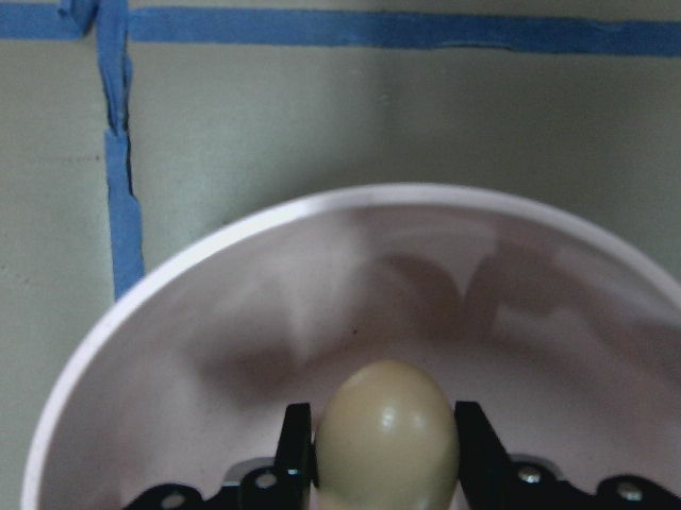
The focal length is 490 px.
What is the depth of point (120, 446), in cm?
11.7
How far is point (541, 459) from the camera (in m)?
0.118
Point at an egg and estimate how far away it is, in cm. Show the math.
Pixel: (386, 438)
Endpoints: (315, 435), (457, 435)
Size in the image = 457 − 315 = 142 px
Real size ≈ 3.9 cm
Depth = focal length × real size ÷ size in the image = 490 × 3.9 ÷ 142 = 13.5 cm
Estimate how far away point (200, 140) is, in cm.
14.9
